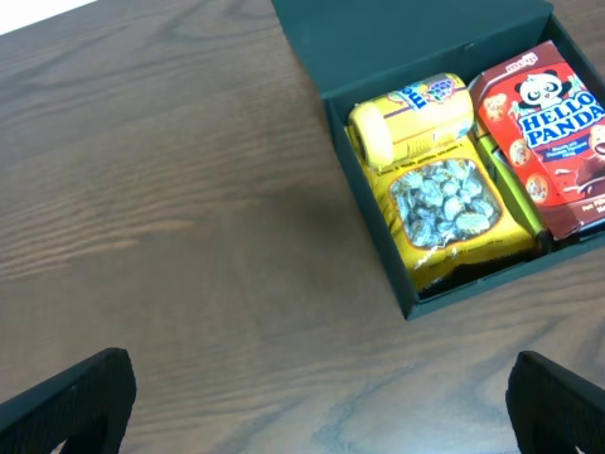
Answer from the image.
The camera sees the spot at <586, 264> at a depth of 33 centimeters.
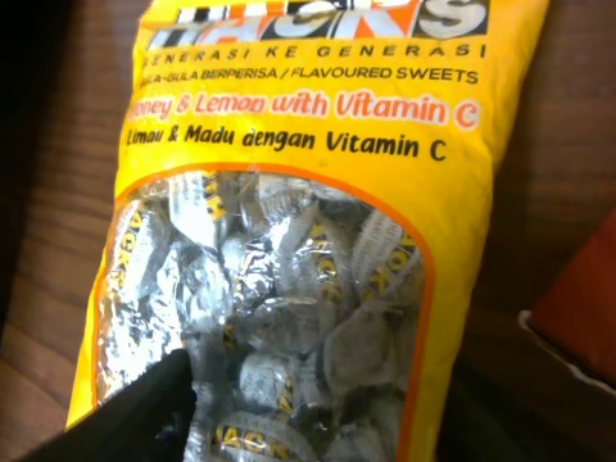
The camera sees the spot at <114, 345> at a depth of 9 centimeters.
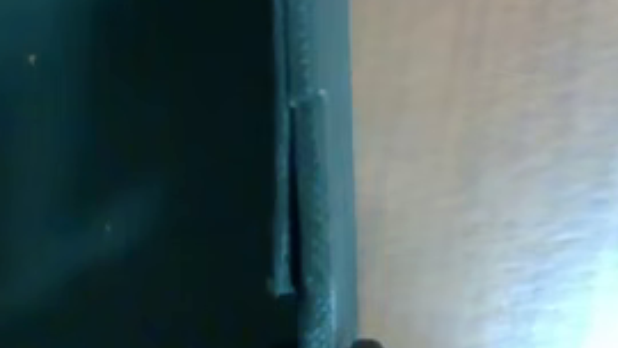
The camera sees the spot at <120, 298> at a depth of 15 centimeters.
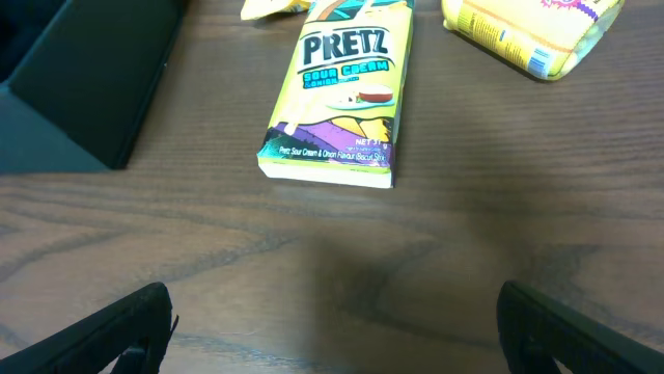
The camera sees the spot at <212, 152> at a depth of 23 centimeters.
